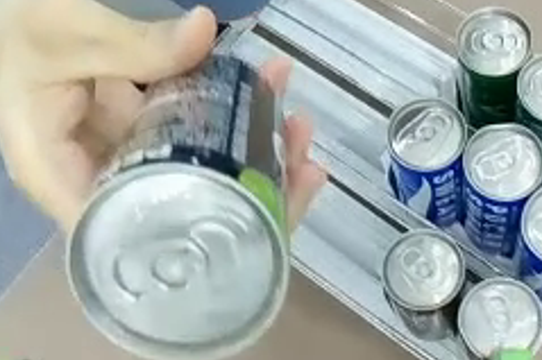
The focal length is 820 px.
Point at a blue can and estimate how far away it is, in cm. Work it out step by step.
Position in the image: (427, 127)
Endpoints: (391, 163), (461, 163)
Span in pixels = 461 - 391 = 70 px
Actual span ≈ 4.4 cm
Depth = focal length · actual span / span in pixels = 820 · 4.4 / 70 = 51.5 cm
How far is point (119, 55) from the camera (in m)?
0.310
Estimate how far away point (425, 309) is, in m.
0.481
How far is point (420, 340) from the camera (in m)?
0.582
